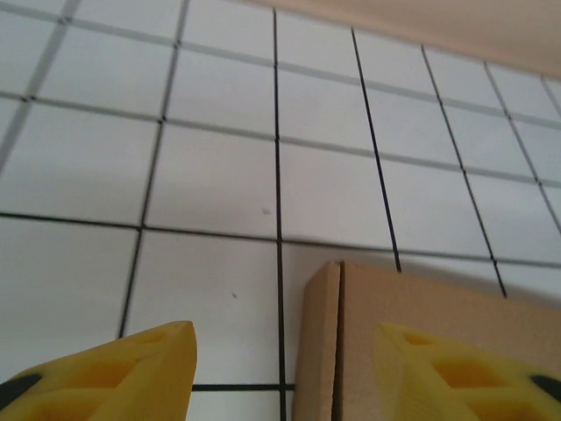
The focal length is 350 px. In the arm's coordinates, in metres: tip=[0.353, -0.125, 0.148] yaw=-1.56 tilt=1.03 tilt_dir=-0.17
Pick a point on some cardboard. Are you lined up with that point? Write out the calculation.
Cardboard: pixel (349, 297)
Where the gripper would land if it went straight down: (218, 384)
Error right in the picture: about 0.064 m
Error up in the picture: about 0.043 m
Picture right, in the arm's axes = (cos(yaw), sin(yaw)) = (cos(-1.56), sin(-1.56)) = (0.011, -1.000)
Picture up, in the arm's axes = (-sin(yaw), cos(yaw)) = (1.000, 0.011)
Move = error right * picture right + error up * picture up = 0.064 * (0.011, -1.000) + 0.043 * (1.000, 0.011) = (0.044, -0.064) m
Goal = tip + move = (0.353, -0.125) + (0.044, -0.064) = (0.397, -0.189) m
Distance to move = sqrt(0.044^2 + (-0.064)^2) = 0.078 m
Lined up (within 0.02 m)? 0.078 >= 0.02, so no
